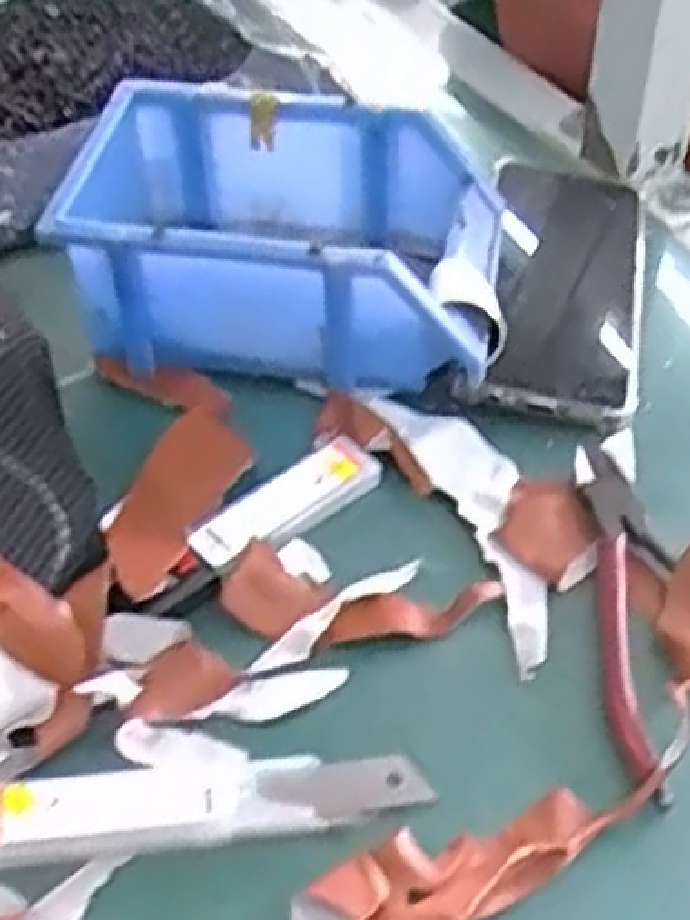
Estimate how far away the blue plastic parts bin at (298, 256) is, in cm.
55.4
